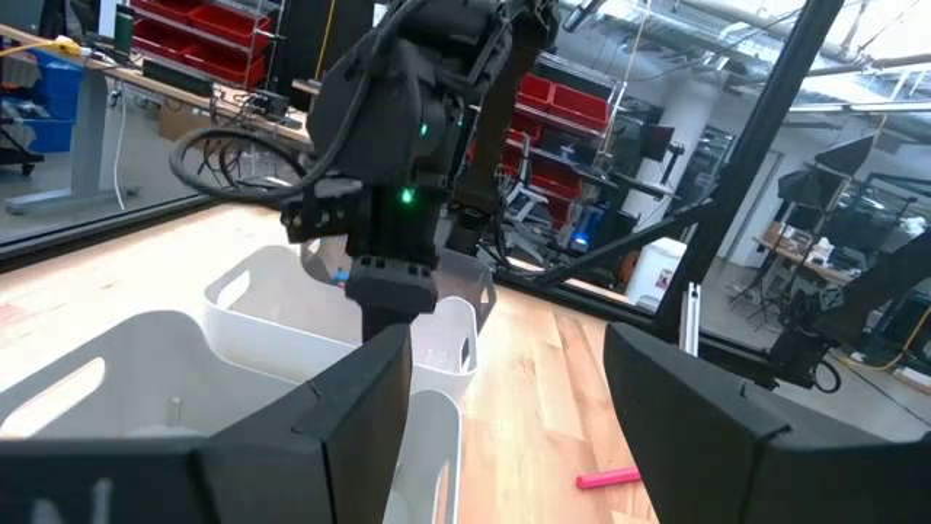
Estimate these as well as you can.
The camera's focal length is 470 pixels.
Moving straight along its axis, the tool tip reaches the level of the pink marker after 8.5 inches.
To grasp the pink marker, the jaws have to slide right.
